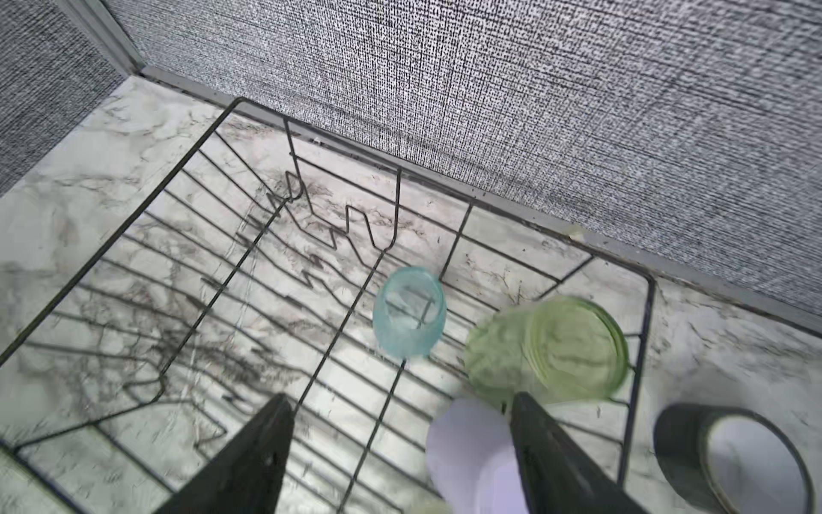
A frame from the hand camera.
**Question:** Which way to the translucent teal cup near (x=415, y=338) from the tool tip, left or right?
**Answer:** Right.

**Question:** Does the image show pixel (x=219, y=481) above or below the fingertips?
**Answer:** Below.

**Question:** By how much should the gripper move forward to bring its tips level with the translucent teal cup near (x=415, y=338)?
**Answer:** 11.2 centimeters.

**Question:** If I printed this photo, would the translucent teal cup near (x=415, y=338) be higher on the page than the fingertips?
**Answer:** Yes.

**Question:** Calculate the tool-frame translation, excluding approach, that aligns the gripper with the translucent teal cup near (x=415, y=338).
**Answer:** Right by 1.0 centimeters; down by 7.2 centimeters.

